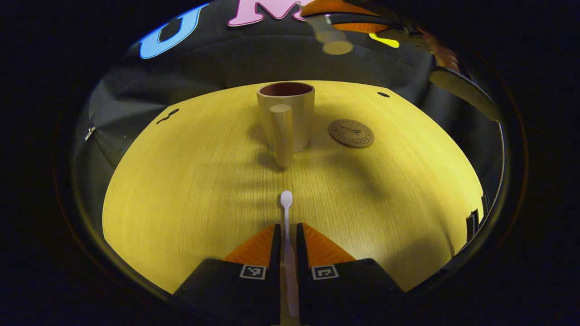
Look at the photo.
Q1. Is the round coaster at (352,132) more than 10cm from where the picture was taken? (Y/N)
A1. Y.

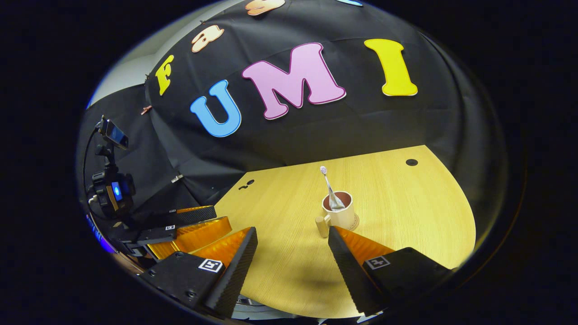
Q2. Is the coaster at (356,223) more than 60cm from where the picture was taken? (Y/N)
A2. N.

